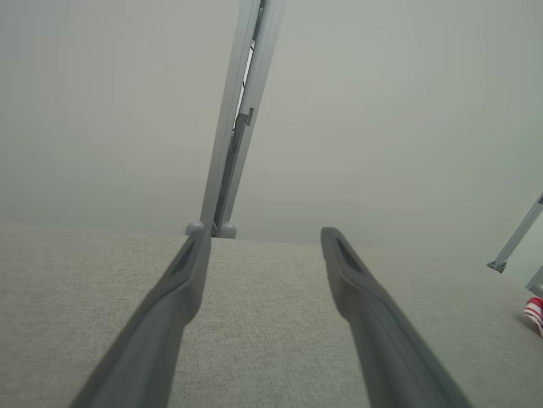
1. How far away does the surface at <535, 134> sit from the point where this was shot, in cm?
76.4
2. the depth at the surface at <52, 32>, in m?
0.410
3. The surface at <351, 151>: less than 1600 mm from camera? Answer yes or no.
yes
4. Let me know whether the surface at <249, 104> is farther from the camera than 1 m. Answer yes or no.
no
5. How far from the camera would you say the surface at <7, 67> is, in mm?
409
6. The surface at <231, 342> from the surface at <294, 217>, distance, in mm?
503
